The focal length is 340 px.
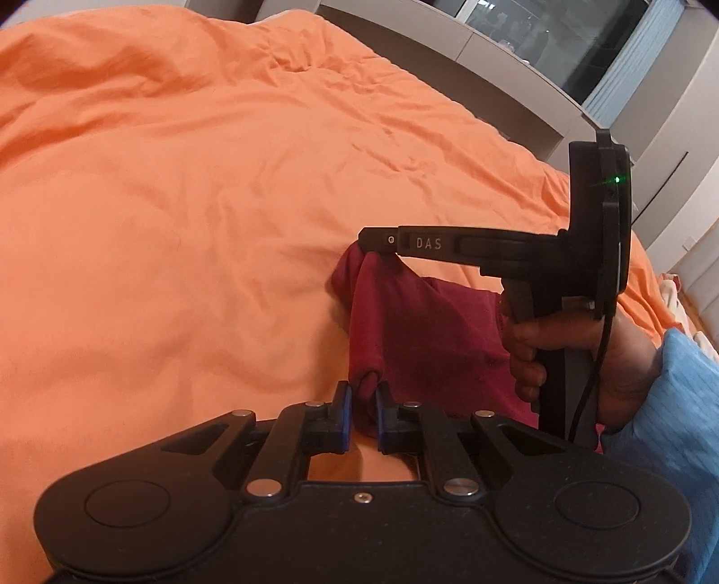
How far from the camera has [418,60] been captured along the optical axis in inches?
54.60

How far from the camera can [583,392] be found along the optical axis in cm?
16.2

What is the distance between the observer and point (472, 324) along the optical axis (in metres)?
0.298

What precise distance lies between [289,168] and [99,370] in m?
0.293

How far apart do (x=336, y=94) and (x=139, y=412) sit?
722 mm

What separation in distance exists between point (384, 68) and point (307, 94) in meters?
0.412

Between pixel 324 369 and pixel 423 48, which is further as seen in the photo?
pixel 423 48

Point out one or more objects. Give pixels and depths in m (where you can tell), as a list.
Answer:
- small dark-red garment (427, 333)
- bed (180, 202): 0.216 m

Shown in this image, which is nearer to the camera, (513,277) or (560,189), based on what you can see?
(513,277)

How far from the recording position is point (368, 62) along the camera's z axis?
801 mm

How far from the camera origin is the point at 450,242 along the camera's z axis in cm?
17.3

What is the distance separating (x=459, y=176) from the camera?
0.626 m

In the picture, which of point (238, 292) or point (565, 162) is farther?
point (565, 162)

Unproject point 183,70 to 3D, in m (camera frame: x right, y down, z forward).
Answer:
(-0.250, -0.330, 0.328)

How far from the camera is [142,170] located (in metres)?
0.204

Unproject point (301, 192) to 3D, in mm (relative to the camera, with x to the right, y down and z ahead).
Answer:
(-62, -116, 317)

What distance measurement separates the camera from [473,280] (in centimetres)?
37.2

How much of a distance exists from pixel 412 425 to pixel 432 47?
1.700 metres
